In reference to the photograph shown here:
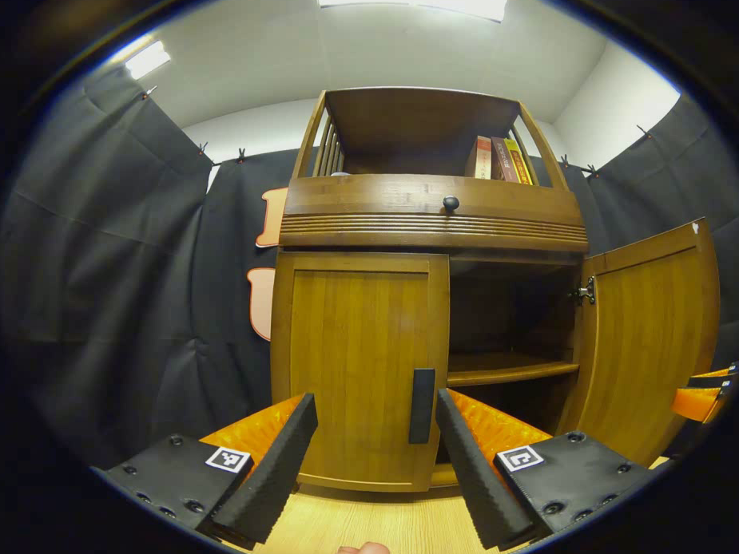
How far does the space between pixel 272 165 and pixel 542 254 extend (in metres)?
1.129

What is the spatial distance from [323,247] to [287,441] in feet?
1.083

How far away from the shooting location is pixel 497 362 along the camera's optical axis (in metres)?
0.445

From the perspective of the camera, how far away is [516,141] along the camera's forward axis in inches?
21.04

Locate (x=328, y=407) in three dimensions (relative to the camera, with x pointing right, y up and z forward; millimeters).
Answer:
(-67, -238, 359)

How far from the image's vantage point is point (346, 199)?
402 millimetres

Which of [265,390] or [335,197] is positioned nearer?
[335,197]

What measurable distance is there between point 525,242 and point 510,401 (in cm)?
53.0

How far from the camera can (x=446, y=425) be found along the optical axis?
0.116m

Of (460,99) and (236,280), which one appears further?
(236,280)

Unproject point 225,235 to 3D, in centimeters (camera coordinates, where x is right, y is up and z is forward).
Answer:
(-61.1, 19.9, 95.2)

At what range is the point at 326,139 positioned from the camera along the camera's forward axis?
61.8cm

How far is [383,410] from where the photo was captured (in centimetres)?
34.8

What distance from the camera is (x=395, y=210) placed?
15.24 inches

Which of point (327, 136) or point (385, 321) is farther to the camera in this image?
point (327, 136)

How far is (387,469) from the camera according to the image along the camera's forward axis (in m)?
0.327

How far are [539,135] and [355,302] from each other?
612mm

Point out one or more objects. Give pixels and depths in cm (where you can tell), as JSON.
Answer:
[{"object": "light wood-grain desk", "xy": [375, 523]}, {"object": "brown wooden double-door shoe cabinet", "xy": [423, 227], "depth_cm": 37.5}]
